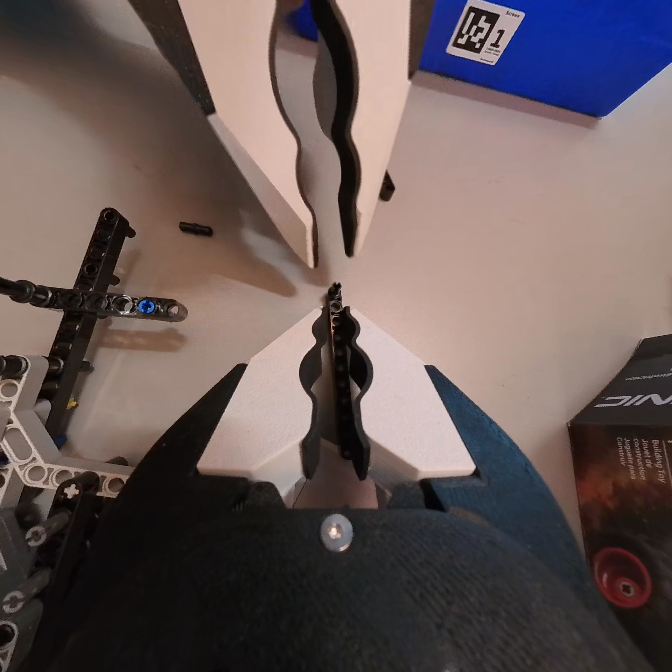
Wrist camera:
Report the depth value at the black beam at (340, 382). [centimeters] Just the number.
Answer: 13.9
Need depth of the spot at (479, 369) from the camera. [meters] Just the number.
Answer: 0.162
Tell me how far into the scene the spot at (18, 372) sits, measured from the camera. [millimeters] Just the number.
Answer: 92
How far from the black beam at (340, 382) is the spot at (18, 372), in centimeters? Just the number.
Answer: 11.6
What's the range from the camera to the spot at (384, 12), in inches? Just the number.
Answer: 3.3
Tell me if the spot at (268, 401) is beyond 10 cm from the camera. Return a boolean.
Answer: false
